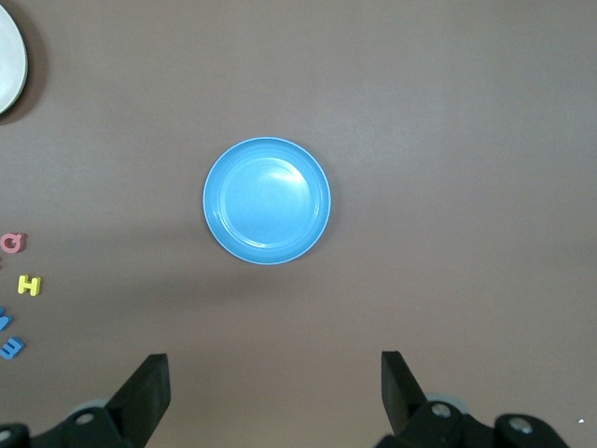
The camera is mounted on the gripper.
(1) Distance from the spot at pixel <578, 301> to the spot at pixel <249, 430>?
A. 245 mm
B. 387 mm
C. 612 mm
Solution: C
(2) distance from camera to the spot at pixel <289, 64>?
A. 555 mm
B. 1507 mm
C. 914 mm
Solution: A
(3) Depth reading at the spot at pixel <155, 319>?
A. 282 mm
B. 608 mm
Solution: B
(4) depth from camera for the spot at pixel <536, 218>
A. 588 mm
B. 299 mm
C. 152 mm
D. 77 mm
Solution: A
